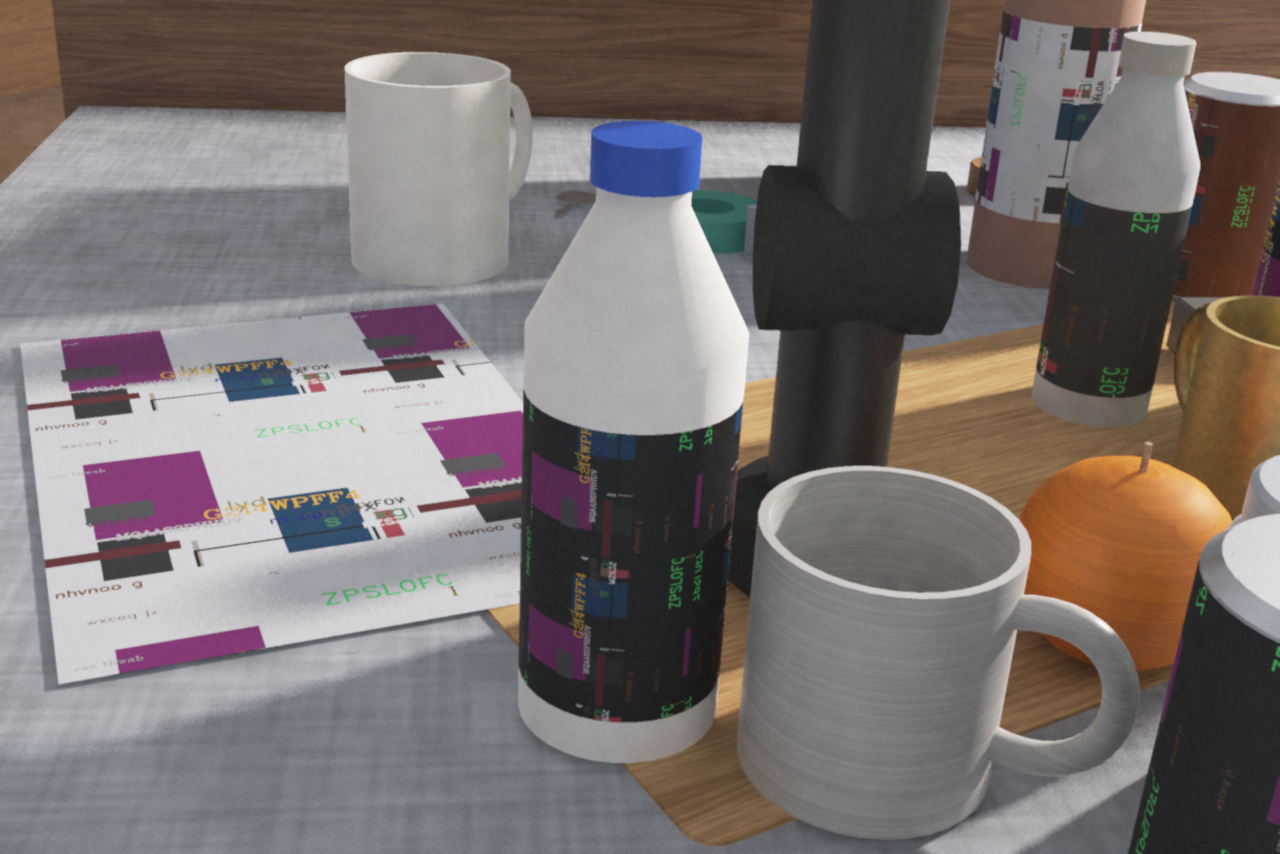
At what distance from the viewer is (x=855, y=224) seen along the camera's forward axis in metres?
0.478

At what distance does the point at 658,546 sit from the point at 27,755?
19.9 centimetres

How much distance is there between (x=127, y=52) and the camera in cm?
113.4

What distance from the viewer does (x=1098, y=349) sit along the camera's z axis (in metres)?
0.677

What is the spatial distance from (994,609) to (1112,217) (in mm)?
309

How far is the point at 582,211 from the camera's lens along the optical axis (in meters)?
0.963

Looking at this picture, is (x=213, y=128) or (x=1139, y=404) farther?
(x=213, y=128)

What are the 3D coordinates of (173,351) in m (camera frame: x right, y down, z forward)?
(-0.225, -0.036, 0.718)

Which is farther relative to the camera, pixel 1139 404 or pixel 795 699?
pixel 1139 404

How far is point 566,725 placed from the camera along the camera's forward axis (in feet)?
1.472

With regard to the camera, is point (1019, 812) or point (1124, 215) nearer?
point (1019, 812)

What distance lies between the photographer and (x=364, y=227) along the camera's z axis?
0.822 meters

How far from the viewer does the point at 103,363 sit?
0.700 metres

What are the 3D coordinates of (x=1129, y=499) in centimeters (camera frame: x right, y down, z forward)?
(15.8, 2.3, 47.9)

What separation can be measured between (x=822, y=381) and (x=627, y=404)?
0.404 ft

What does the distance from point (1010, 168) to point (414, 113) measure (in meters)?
0.338

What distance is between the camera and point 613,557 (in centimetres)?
41.9
